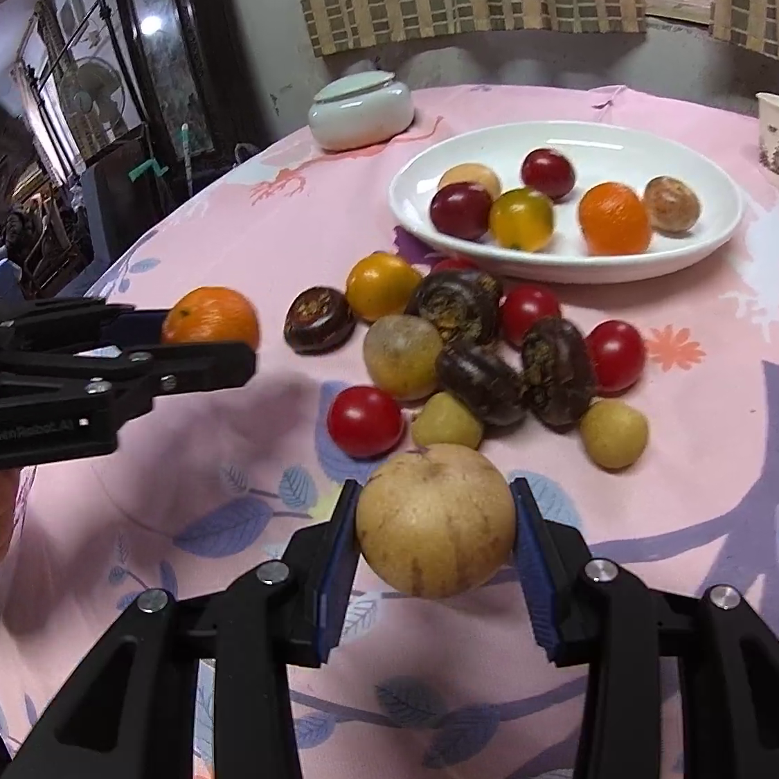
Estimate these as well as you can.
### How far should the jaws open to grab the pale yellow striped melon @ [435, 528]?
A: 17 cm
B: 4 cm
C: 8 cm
B

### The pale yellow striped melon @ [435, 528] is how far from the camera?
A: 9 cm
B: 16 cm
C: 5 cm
A

